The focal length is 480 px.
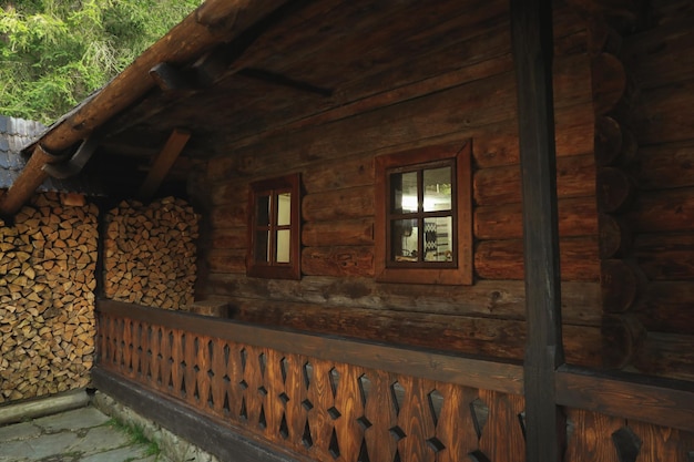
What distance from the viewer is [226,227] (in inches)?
250

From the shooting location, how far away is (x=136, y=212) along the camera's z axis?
242 inches

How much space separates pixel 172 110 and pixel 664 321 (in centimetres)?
449

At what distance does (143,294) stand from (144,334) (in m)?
1.59

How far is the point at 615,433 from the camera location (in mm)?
1872

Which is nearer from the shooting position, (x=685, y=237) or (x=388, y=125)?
(x=685, y=237)

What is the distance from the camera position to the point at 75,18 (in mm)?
12125

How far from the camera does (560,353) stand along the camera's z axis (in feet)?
6.53

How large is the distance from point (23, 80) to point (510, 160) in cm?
1346

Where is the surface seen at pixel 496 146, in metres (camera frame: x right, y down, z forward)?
(1.11, -0.63, 3.58)

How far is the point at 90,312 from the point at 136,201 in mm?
1477

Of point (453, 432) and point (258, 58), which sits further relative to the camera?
point (258, 58)

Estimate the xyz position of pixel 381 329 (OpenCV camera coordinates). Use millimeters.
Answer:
(314, 888, 4332)

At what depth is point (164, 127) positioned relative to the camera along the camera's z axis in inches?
215

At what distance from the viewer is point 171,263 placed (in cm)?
641

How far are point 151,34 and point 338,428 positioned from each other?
44.5 ft

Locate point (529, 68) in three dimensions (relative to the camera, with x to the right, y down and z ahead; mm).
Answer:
(763, -682, 2014)

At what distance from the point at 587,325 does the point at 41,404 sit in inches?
213

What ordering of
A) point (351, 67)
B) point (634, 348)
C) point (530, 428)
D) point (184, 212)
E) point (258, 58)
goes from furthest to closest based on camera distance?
point (184, 212) → point (351, 67) → point (258, 58) → point (634, 348) → point (530, 428)

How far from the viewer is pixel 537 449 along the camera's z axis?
197 cm

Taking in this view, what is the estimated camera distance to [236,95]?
4.53 meters

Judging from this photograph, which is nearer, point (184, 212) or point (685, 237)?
point (685, 237)

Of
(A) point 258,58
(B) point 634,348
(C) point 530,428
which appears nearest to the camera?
(C) point 530,428
